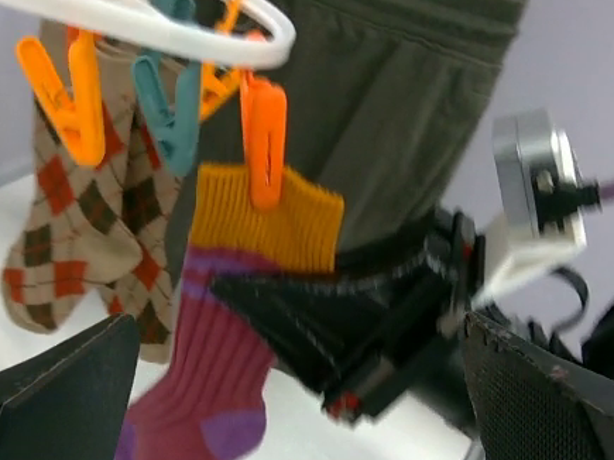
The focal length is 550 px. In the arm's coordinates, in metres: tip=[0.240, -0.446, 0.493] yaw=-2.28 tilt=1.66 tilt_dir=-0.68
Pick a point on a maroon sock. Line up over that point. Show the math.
Maroon sock: pixel (219, 368)
Spot straight below the gripper: below the image
Error right in the image ~ 0.004 m
Error up in the image ~ 0.085 m
Image right, in the arm's axes = (cos(yaw), sin(yaw)) = (cos(-2.28), sin(-2.28)) = (-0.651, -0.759)
Image up, in the arm's axes = (-sin(yaw), cos(yaw)) = (0.759, -0.651)
Move = error right * image right + error up * image up = 0.004 * (-0.651, -0.759) + 0.085 * (0.759, -0.651) = (0.062, -0.058) m
New position = tip + move = (0.240, -0.446) + (0.062, -0.058) = (0.302, -0.504) m
Distance to move = sqrt(0.062**2 + (-0.058)**2) = 0.085 m
Lined up before the move (within 0.02 m)? 0.085 >= 0.02, so no
